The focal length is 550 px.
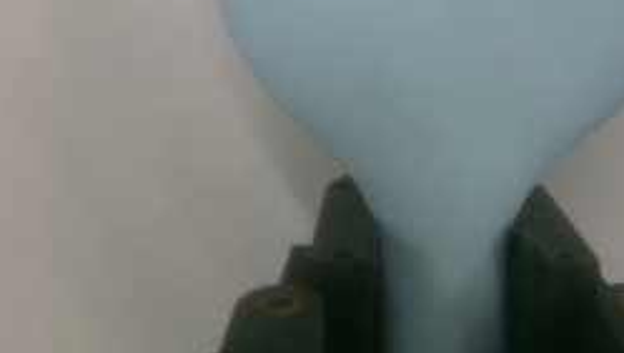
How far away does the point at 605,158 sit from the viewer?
122 mm

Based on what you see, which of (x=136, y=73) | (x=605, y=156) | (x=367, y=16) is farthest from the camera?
(x=136, y=73)

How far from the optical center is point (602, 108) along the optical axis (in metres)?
0.078

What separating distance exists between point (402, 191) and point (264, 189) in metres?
0.061

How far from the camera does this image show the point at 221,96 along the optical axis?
140 mm

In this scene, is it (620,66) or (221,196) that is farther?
(221,196)

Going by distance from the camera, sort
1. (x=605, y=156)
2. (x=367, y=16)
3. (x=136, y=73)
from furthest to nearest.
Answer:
1. (x=136, y=73)
2. (x=605, y=156)
3. (x=367, y=16)

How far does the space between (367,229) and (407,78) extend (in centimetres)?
2.3

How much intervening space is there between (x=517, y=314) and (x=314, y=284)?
31mm

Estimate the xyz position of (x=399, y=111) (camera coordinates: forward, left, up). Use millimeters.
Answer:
(78, -13, 9)

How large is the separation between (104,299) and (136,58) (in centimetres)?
6.2

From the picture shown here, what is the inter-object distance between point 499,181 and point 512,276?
1.5 centimetres

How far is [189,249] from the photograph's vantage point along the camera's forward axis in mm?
141

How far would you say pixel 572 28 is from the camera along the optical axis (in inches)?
2.83

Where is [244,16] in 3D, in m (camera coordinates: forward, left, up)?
(0.080, 0.009, 0.023)

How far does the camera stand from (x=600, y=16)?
7.1cm

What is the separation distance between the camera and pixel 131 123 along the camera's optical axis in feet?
0.474

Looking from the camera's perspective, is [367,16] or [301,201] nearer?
[367,16]

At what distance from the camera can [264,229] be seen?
0.138 metres

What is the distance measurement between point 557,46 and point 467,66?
0.52 inches

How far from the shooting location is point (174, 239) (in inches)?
5.58

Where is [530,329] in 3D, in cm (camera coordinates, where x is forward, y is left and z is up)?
(7.3, -3.1, -2.2)
